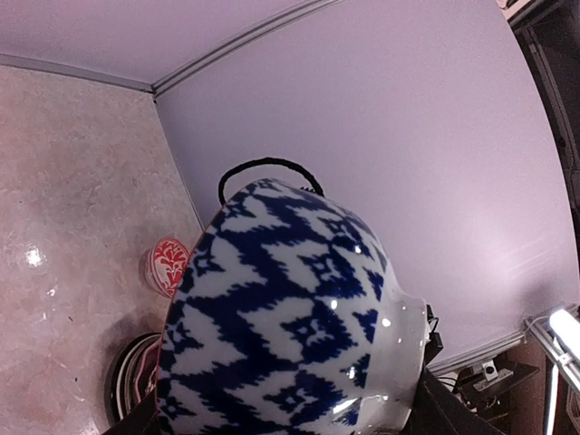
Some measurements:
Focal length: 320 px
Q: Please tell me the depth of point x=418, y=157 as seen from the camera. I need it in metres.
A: approx. 0.705 metres
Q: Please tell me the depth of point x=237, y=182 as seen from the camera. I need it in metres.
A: approx. 0.817 metres
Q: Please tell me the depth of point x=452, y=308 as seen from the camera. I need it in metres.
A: approx. 0.753 metres
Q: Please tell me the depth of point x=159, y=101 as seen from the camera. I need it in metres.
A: approx. 0.812 metres
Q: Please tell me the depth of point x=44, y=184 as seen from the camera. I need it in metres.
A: approx. 0.374 metres
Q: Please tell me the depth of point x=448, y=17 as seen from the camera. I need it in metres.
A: approx. 0.615 metres
